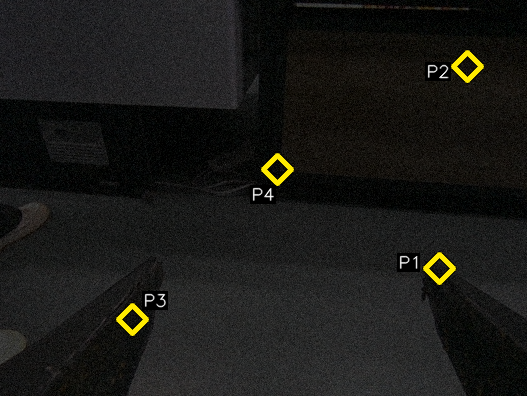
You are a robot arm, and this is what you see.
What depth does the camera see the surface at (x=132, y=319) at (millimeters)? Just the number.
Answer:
81
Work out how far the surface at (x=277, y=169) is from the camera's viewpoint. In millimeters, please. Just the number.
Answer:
1041
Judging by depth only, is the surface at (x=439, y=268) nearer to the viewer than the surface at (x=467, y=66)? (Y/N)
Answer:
Y.
